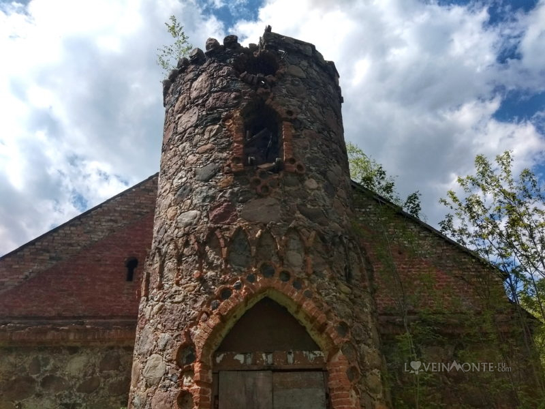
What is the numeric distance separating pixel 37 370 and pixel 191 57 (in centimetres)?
594

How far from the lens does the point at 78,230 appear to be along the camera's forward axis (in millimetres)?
9172

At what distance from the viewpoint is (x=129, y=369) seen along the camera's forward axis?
7395 mm

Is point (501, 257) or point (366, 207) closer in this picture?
point (501, 257)

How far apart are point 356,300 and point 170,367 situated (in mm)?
2444

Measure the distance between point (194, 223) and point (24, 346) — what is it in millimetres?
4176

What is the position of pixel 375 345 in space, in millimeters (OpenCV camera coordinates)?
(1322, 1810, 5457)

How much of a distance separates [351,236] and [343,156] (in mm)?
1514

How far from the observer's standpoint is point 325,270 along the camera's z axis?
5441 mm

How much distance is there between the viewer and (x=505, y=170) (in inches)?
312

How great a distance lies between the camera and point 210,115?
6.56 m

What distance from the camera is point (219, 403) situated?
4746 mm

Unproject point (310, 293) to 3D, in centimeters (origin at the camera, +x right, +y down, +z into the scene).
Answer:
(46, 108, 518)

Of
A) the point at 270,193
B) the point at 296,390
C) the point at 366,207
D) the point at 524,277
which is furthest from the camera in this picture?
the point at 366,207

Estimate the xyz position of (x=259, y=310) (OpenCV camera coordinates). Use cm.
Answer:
(-16, 131, 528)

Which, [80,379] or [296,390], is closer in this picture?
[296,390]

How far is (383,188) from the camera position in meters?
7.84

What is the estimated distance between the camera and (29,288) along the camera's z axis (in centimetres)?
829

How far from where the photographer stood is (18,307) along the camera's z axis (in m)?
8.11

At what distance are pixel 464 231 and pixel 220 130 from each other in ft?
15.4

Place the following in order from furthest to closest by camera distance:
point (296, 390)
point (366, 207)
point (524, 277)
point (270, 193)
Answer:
point (366, 207) > point (524, 277) > point (270, 193) > point (296, 390)

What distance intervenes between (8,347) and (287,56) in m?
6.88

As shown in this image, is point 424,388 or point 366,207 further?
point 366,207
